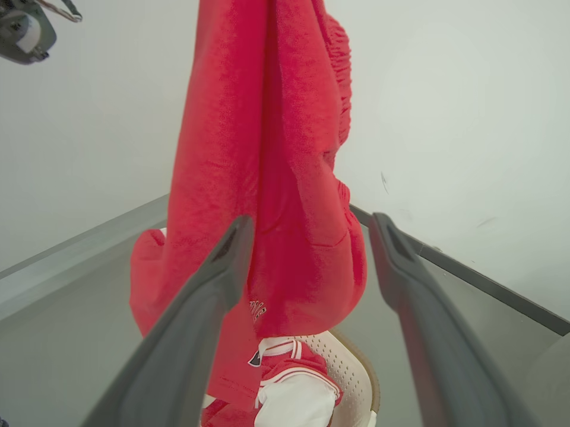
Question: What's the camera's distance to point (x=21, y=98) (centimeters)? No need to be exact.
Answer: 56

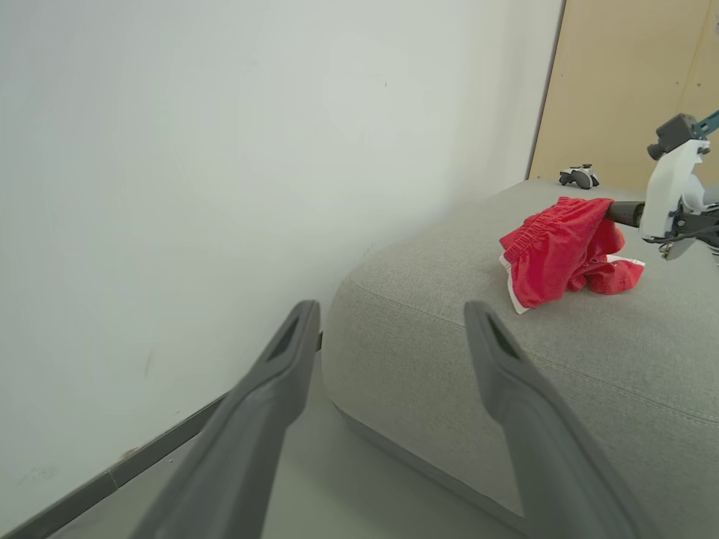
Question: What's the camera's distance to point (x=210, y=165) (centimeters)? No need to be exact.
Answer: 61

